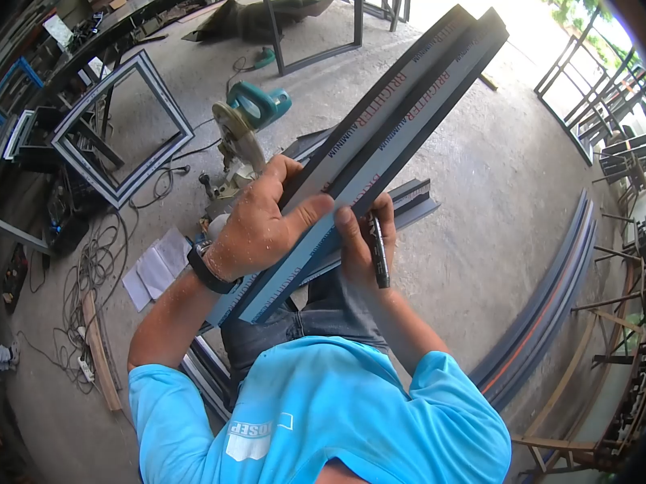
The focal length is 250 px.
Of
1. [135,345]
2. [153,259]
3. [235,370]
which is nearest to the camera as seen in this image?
[135,345]

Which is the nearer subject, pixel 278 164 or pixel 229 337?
pixel 278 164

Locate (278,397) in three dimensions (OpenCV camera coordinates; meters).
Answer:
(-0.056, 0.206, 0.279)

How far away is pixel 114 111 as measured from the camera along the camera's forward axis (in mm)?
1123

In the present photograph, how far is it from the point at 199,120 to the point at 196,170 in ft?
1.121

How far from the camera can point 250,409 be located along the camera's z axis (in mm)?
252

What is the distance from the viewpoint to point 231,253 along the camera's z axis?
224mm

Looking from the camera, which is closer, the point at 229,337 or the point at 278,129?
the point at 229,337

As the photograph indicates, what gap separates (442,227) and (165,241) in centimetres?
117.3

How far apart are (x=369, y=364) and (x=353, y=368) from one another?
35 mm

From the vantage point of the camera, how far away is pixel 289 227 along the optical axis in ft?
0.772

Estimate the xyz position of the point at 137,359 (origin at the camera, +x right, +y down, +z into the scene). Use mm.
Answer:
(-234, 150, 224)

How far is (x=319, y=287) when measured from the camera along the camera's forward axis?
526 mm

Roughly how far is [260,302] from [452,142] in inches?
49.77

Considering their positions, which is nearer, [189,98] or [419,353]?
[419,353]

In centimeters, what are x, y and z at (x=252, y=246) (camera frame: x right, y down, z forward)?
(-6.5, 0.4, 22.5)

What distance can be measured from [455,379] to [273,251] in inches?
12.10

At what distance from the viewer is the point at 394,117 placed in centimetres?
22.9

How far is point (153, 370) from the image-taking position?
225 mm

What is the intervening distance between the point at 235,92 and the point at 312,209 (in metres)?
0.573

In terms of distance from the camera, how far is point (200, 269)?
0.229m

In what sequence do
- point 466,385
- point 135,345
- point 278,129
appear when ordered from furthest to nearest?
1. point 278,129
2. point 466,385
3. point 135,345

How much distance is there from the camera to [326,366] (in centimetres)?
36.6
